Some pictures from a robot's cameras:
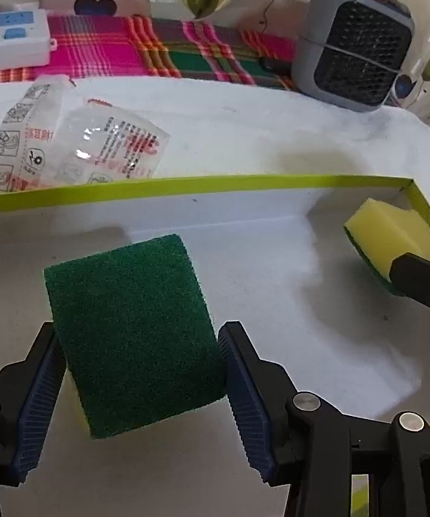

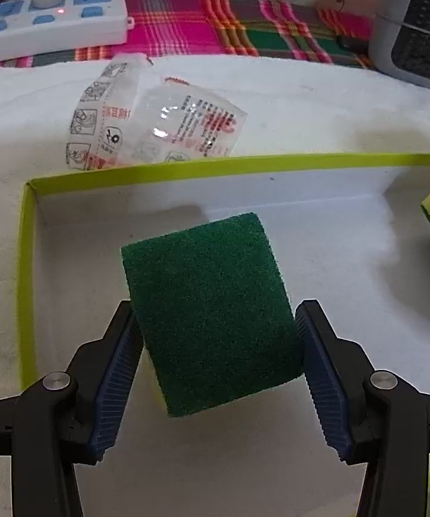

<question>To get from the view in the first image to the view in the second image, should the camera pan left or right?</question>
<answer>Left</answer>
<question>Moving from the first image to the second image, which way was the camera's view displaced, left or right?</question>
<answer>Left</answer>
